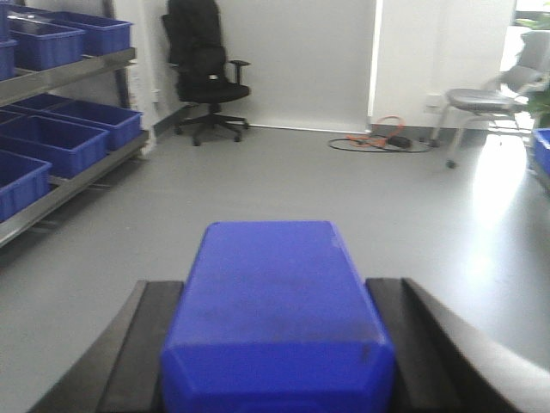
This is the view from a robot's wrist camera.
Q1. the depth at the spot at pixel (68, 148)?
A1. 242.7 cm.

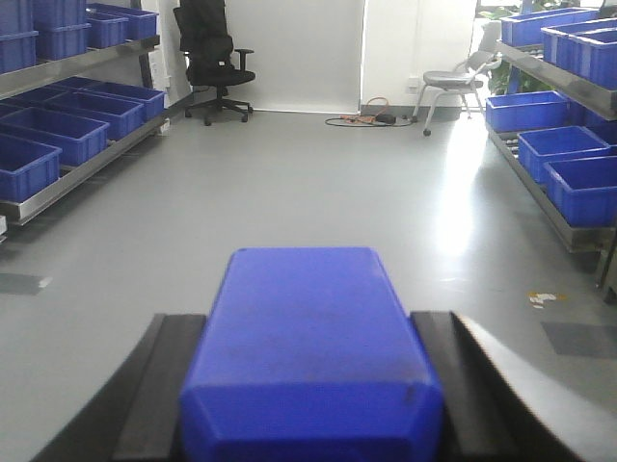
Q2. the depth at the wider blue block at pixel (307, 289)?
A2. 10.7 cm.

